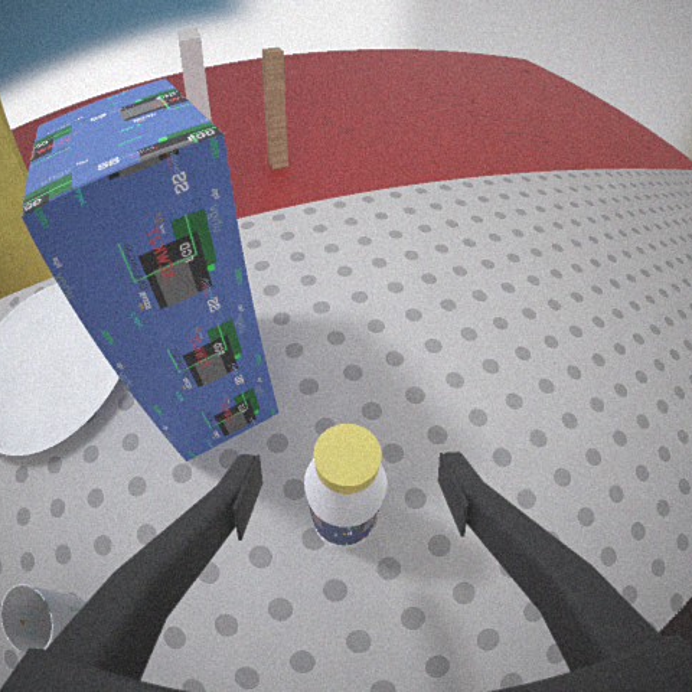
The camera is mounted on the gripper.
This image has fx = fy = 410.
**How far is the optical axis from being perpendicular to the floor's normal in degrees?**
53

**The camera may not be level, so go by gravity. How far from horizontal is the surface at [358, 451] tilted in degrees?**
0

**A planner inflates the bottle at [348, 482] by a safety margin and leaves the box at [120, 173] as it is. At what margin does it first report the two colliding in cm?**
8.2

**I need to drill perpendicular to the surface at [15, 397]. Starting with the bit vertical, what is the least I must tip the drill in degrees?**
0

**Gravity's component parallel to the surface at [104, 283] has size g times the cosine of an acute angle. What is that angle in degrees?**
0

